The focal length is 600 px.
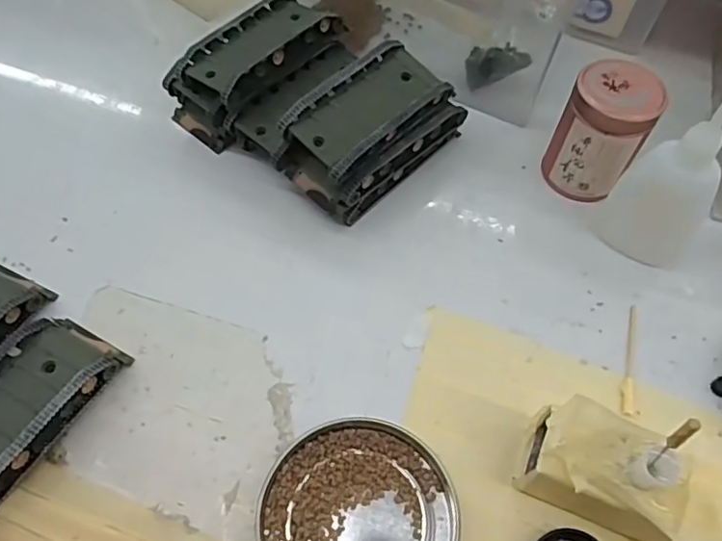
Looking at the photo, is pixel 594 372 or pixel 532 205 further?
pixel 532 205

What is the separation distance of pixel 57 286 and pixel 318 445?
157mm

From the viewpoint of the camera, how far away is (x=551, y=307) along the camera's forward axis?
0.306m

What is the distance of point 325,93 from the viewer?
1.018 feet

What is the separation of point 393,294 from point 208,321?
3.67 inches

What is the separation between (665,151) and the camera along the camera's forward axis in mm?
278

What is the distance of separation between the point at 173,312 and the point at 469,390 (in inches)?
5.88

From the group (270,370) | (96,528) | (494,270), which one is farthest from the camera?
(494,270)

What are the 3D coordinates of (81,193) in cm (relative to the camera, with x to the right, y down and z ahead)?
(-15.6, -4.3, 33.7)

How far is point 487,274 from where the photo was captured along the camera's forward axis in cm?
31.5

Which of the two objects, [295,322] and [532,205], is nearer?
[295,322]

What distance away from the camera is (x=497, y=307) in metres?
0.306

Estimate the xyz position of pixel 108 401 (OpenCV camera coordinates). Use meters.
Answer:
(-0.114, 0.060, 0.273)

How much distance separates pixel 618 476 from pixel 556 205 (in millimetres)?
159

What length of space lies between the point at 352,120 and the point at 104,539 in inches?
8.71

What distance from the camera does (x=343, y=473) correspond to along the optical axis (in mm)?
257

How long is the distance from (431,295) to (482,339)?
1.34 inches

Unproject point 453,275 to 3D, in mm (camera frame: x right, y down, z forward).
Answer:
(48, 3, 315)

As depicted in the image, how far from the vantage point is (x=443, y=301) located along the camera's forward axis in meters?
0.306

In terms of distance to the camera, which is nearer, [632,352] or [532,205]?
[632,352]

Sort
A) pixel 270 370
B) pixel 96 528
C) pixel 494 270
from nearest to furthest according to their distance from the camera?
pixel 96 528, pixel 270 370, pixel 494 270

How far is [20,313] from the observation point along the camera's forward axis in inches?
11.08

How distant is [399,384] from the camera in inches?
11.06
